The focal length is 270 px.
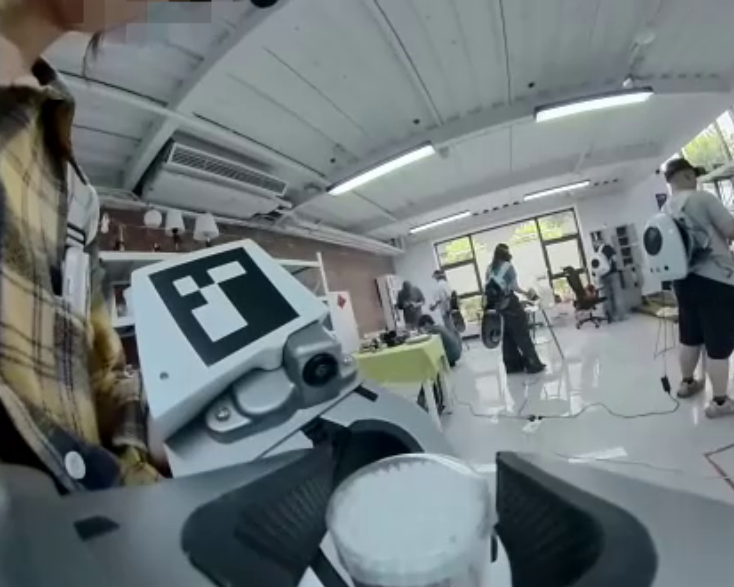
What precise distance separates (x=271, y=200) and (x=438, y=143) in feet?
6.04

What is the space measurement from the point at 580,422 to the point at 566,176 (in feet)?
12.27

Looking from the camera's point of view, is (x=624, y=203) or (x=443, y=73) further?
(x=624, y=203)

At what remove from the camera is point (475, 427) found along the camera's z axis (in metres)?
1.88

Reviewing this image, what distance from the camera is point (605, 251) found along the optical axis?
3.54 metres

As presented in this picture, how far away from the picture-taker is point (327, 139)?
98.45 inches

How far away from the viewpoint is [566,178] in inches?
135.80

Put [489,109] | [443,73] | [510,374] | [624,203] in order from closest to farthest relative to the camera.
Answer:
[443,73] < [489,109] < [510,374] < [624,203]

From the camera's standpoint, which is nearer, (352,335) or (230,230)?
(230,230)

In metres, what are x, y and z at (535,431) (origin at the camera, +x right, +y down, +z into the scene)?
(1.179, 0.983, 1.522)

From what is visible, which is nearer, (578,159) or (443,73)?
(443,73)

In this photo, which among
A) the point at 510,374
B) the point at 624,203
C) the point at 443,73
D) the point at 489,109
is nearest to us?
the point at 443,73

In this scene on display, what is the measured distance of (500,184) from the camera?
3739mm

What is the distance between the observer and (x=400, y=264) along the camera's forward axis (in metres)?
5.29

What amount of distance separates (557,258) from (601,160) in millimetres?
1808

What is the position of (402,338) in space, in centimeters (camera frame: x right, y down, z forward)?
(30.3, 39.4, 229.1)

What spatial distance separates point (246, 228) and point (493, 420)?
11.013 ft

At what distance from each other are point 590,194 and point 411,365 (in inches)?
190.87

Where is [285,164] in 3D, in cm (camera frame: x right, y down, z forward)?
(-83.9, -128.4, 259.8)

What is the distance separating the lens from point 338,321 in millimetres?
3313

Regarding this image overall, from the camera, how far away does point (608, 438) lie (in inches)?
43.36

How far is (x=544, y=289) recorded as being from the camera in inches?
161.47

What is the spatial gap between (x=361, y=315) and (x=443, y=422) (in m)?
2.89
